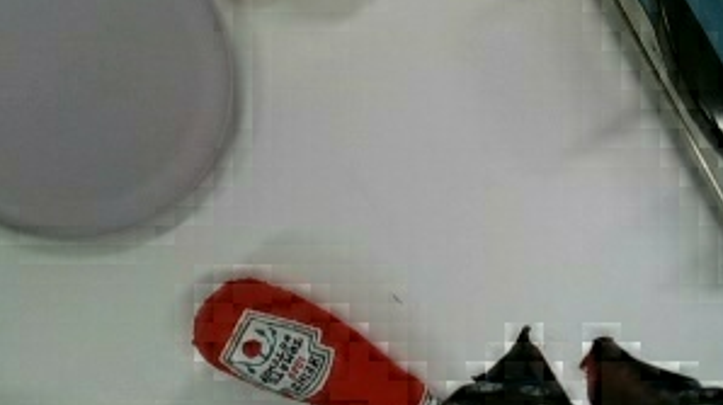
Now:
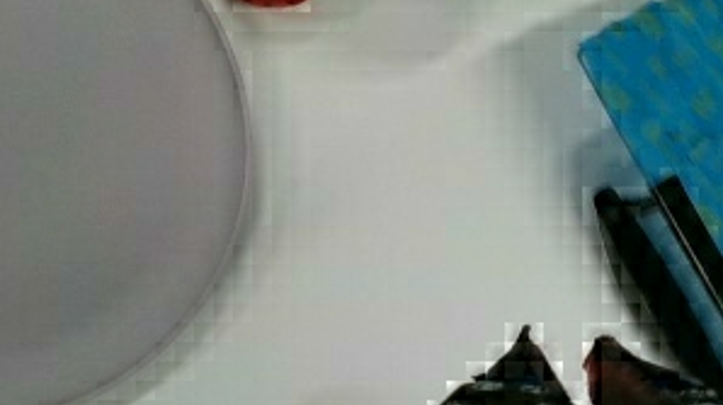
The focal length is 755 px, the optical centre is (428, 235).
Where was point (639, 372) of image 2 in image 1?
on the gripper
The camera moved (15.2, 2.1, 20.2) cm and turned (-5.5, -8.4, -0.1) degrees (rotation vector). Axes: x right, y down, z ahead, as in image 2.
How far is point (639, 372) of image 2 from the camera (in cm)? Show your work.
Same point in image 1: it moves with the camera, so can't triangulate
Depth ≈ 15.2 cm
